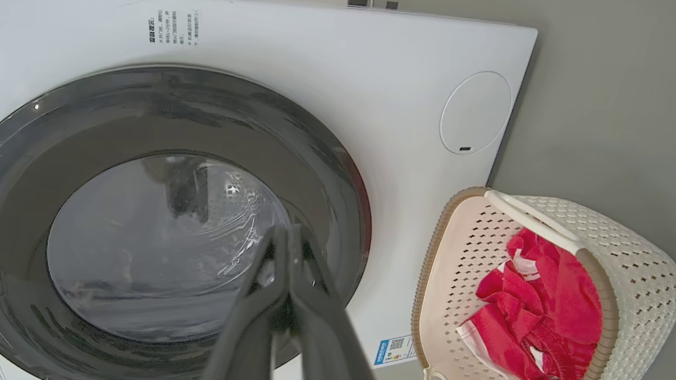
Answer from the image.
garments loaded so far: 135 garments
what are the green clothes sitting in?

they're red, and in a basket

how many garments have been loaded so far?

135 garments have been loaded so far.

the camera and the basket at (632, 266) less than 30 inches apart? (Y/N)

Y

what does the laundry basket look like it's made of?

plastic

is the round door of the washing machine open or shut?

shut

